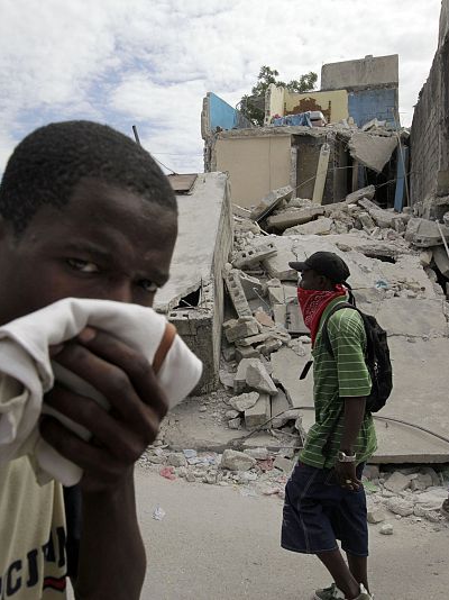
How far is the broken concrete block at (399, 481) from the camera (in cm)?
452.7
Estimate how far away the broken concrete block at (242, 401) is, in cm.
573.4
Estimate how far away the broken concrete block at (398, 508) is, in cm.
419.1
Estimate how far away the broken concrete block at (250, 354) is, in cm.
677.7
